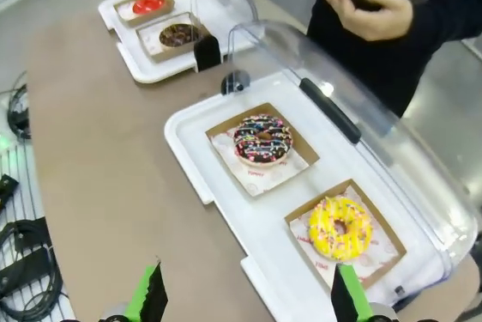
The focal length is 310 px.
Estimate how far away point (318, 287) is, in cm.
40.6
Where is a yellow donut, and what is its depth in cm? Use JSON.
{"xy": [340, 224], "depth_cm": 42.6}
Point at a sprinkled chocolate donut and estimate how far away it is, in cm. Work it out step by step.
Pixel: (263, 141)
Opposite edges: (235, 145), (291, 135)
Apparent size = √((291 − 235)² + (145 − 135)²) = 57 px
Real size ≈ 9.0 cm
Distance = focal length × real size ÷ apparent size = 310 × 9.0 ÷ 57 = 48.9 cm
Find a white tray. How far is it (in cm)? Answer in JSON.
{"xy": [216, 12], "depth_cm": 53.6}
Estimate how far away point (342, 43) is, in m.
0.59
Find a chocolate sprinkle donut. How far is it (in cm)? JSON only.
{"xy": [176, 35], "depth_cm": 63.2}
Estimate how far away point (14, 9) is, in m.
2.51
